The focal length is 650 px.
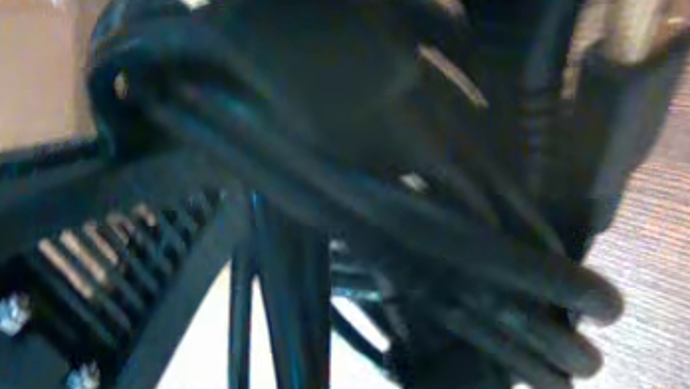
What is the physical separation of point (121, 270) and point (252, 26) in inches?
3.31

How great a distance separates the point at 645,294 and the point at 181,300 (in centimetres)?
17.4

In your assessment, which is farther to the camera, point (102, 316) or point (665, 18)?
point (102, 316)

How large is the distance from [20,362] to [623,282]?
8.10 inches

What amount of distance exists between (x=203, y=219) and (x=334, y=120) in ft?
0.255

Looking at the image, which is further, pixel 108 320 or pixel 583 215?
pixel 108 320

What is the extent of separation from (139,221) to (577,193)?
9.0 cm

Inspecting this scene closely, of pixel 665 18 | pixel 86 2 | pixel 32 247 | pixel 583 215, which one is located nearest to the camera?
pixel 665 18

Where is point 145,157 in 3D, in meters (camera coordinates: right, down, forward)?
(-0.042, -0.008, 0.133)

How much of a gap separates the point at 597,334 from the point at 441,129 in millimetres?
203

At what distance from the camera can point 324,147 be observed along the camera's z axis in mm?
75

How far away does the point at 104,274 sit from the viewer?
0.131m

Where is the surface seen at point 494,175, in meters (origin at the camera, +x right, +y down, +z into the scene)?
(0.019, -0.002, 0.083)

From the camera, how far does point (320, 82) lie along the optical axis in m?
0.070

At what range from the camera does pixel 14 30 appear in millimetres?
726

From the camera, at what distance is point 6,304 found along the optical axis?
0.114 metres

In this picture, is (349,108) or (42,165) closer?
(349,108)

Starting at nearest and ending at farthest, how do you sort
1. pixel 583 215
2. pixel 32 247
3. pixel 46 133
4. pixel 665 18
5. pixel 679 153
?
pixel 665 18 < pixel 583 215 < pixel 32 247 < pixel 679 153 < pixel 46 133

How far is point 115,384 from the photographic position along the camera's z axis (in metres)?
0.129

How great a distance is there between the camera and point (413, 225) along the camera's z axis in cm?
7.9

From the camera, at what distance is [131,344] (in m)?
0.133

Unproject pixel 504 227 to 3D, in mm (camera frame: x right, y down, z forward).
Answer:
(21, 4, 85)

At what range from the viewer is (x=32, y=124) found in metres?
0.761
